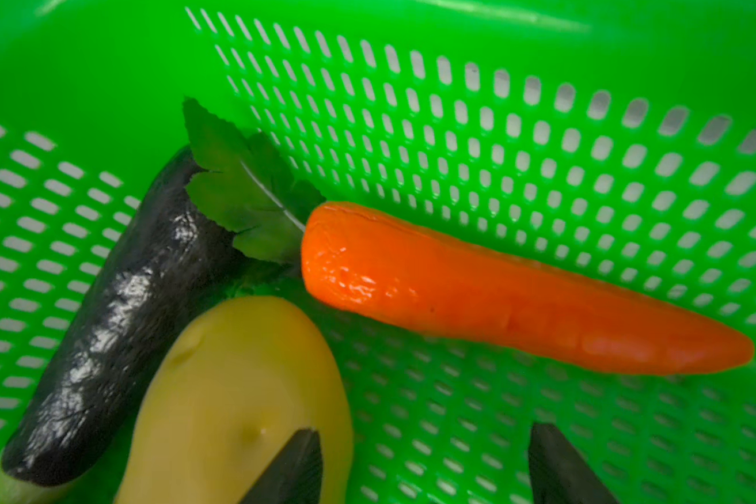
Question: Cropping slivers off the image's upper edge, which object is lost sooner, the dark eggplant near x=125, y=321 or the yellow potato near x=227, y=404? Answer in JSON.
Answer: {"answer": "the dark eggplant"}

Question: If the dark eggplant near x=125, y=321 and the orange carrot near x=521, y=302 were both pushed rightward across the camera's view, which of the orange carrot near x=521, y=302 or the dark eggplant near x=125, y=321 would be in the lead? Answer in JSON.
Answer: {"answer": "the orange carrot"}

Question: After a 180-degree roll of the camera about its lens axis, is the orange carrot near x=521, y=302 pictured to the right or left of the yellow potato near x=227, y=404? Answer in JSON.
Answer: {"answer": "left"}

Question: If the gripper visits the yellow potato near x=227, y=404 and then comes home, is the outward part of the trip rightward as seen from the wrist camera? Answer in JSON.
Answer: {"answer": "no"}

